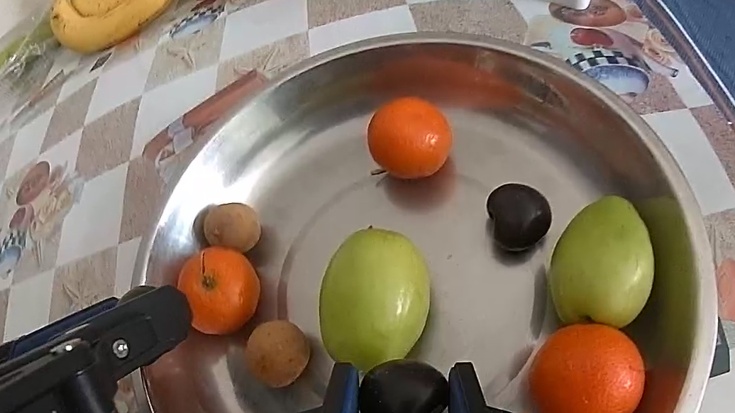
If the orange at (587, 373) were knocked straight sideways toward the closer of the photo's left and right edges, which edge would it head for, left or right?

right

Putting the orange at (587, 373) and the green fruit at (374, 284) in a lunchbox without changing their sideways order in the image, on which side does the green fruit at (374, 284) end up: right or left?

left

